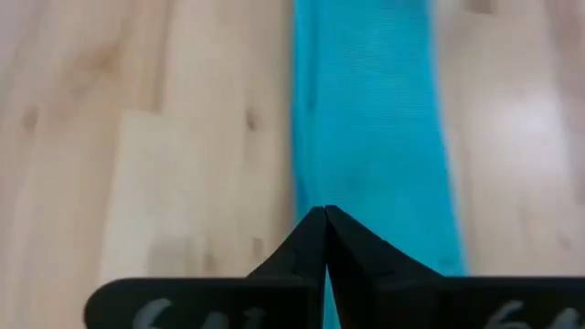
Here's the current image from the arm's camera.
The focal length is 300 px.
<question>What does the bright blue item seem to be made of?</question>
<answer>It seems to be made of fabric.</answer>
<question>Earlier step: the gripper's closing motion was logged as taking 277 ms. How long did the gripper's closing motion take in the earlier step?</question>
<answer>277 ms</answer>
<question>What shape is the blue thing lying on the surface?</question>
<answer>It is a long strip, roughly rectangular, that gets a bit wider toward the bottom of the photo.</answer>
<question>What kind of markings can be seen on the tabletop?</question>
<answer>It has wood grain with a few darker knots and planks in slightly different shades.</answer>
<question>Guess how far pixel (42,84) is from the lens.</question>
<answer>0.164 m.</answer>
